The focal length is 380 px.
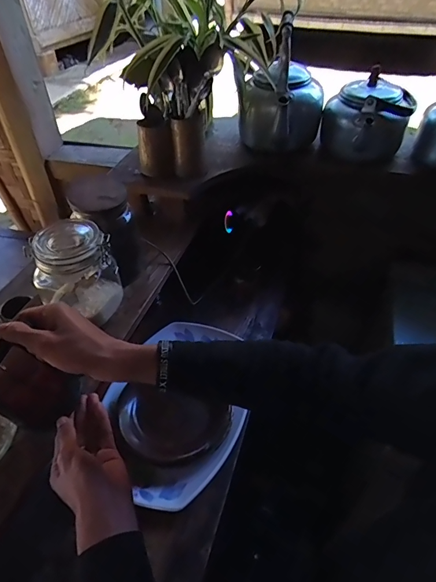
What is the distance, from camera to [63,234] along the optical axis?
2.025 feet

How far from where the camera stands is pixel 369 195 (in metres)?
0.908

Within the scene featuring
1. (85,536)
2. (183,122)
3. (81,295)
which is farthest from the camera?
(183,122)

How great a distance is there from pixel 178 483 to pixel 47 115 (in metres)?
1.102

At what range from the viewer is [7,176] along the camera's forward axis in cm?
131.3

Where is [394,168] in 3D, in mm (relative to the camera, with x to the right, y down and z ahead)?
(379, -264, 817)

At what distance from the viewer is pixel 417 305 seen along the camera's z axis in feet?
3.393

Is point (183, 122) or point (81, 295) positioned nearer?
point (81, 295)

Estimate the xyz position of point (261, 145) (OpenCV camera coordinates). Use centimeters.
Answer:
(9.8, -32.6, 85.3)

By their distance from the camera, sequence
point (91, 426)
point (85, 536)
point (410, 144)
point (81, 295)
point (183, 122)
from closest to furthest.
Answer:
point (85, 536)
point (91, 426)
point (81, 295)
point (183, 122)
point (410, 144)

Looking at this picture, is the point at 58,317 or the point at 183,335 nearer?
the point at 58,317

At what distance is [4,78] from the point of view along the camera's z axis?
103.8cm

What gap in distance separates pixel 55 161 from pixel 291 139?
750mm

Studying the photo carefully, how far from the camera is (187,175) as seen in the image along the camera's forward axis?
77.8 centimetres

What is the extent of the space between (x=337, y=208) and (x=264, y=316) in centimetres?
36.1

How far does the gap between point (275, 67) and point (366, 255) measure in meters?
0.525

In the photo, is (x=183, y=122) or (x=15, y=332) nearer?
(x=15, y=332)

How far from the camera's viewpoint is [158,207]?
2.859 feet

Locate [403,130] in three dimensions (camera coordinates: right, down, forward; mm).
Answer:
(376, -325, 771)

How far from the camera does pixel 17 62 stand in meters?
1.038

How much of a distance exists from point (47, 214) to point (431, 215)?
1.173 m

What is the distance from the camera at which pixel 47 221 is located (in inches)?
53.16

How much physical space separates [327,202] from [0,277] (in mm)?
952
